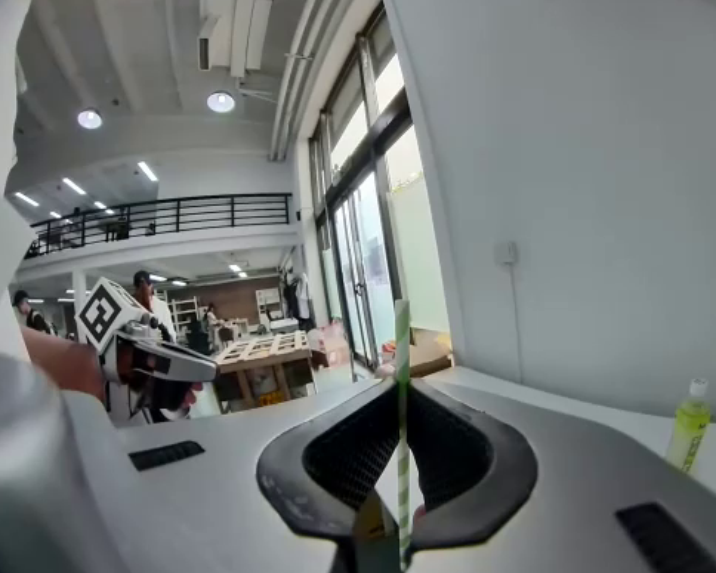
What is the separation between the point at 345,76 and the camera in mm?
2745

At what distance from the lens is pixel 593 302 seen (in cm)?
44.1

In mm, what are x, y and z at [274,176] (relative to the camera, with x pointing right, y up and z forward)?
(-2104, 2587, 5039)

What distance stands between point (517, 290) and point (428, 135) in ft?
2.997

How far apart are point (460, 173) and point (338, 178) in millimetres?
2277

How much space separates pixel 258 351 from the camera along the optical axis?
1.257m

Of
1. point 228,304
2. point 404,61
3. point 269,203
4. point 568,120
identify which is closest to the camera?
point 568,120

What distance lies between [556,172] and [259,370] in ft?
5.116

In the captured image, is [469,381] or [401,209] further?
[401,209]

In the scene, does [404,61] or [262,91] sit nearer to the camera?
[404,61]

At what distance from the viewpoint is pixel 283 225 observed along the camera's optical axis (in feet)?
16.241

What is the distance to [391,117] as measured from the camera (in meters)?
1.578

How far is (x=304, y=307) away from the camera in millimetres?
4024

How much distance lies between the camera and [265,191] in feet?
16.200

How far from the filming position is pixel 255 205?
191.25 inches

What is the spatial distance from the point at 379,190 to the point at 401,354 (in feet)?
6.941

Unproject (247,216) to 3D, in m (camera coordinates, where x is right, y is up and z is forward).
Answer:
(-2.509, 1.499, 4.778)
